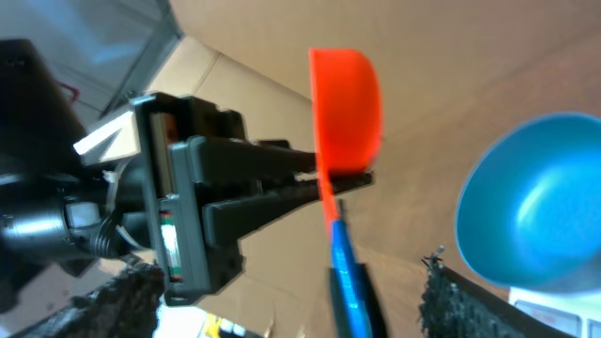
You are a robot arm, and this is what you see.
What's the camera depth reading for the blue bowl at column 535, row 207?
[A] 32.9 cm
[B] 16.3 cm
Answer: [A]
How far is the red scoop at column 346, row 103 from the blue bowl at column 535, row 207?
[A] 66.1 cm
[B] 32.0 cm
Answer: [B]
Figure out whether the red scoop at column 346, row 103 or the spot at pixel column 384, row 227 is nearer the camera.
[A] the spot at pixel column 384, row 227
[B] the red scoop at column 346, row 103
Answer: [B]
